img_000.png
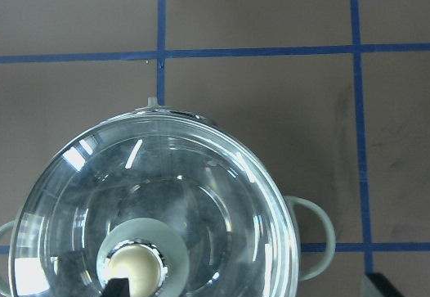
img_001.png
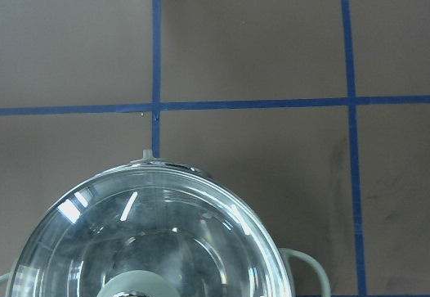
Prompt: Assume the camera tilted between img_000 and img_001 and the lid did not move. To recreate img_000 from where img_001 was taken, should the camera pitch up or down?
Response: down

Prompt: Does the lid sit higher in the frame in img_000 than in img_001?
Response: yes

